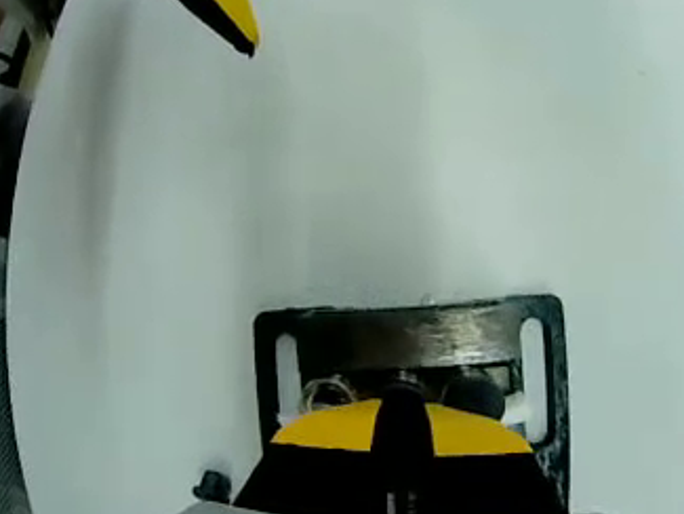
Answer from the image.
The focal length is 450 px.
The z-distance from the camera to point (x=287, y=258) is 8 inches.
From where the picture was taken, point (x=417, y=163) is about 8 inches away.
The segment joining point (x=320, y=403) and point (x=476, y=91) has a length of 6 inches.
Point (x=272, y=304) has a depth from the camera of 8 inches.
